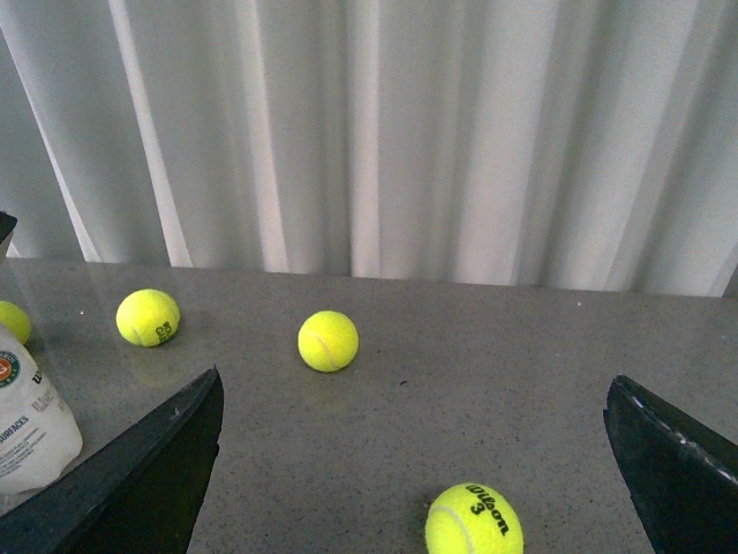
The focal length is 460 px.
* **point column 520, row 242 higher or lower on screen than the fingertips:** higher
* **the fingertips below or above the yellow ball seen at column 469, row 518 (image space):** above
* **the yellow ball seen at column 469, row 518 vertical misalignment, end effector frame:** down by 8.6 inches
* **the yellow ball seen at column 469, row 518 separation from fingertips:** 9.9 inches
